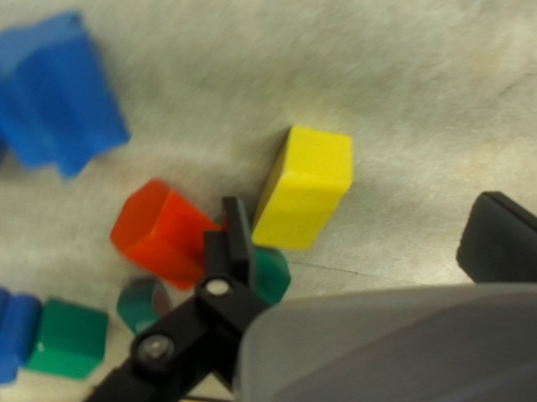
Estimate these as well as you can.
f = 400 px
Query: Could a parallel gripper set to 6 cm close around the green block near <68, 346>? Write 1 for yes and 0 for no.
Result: 1
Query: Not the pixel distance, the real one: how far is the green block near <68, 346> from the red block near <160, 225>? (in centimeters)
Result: The distance is about 11.8 cm.
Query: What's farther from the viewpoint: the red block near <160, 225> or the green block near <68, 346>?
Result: The green block, by depth.
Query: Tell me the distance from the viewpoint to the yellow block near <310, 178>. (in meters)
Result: Somewhere near 0.152 m.
